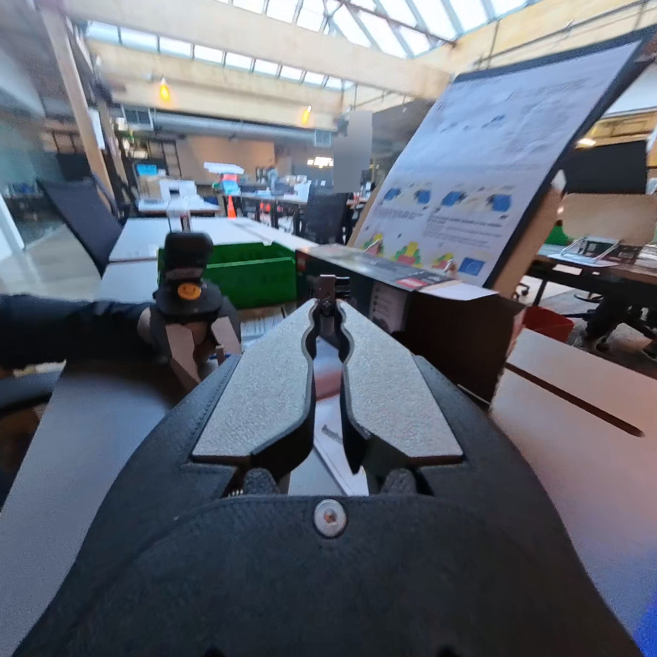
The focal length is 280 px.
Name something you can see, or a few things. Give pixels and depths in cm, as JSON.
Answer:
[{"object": "dark lego box", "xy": [426, 312], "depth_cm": 34.2}, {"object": "green bin", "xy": [248, 273], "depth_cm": 55.1}, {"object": "leaning poster board", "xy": [480, 170], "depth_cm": 42.9}]

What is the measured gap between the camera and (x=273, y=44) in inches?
168.43

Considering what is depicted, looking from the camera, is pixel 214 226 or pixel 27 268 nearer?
pixel 214 226

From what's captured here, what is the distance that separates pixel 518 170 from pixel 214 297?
1.487 ft

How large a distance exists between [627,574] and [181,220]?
110.5 cm

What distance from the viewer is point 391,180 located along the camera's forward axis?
547 mm

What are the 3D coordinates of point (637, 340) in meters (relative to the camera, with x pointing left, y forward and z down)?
(-2.260, 2.017, 0.089)

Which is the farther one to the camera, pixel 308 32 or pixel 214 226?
pixel 308 32

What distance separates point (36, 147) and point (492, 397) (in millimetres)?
7406

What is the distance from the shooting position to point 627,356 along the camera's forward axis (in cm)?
181.7

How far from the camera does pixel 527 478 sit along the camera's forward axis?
6.0cm

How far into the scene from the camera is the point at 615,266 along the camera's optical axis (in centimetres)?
122.5

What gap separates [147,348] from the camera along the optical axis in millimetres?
407

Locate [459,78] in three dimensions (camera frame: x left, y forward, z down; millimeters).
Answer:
(-259, 548, -497)

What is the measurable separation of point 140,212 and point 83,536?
130.64 inches

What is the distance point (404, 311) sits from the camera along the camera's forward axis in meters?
0.32

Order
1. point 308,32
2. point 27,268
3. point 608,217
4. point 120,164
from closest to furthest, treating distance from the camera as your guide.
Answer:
point 608,217 → point 27,268 → point 308,32 → point 120,164

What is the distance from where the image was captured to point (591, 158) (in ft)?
3.77
